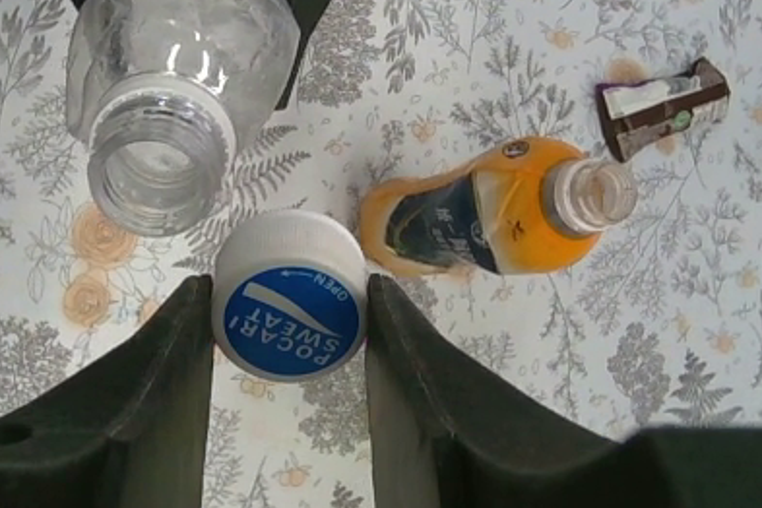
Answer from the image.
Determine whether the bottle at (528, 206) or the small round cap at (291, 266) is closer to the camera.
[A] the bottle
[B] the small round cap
[B]

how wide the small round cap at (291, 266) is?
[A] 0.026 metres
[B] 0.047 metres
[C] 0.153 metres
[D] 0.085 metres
[A]

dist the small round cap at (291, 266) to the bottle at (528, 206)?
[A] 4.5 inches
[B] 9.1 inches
[B]

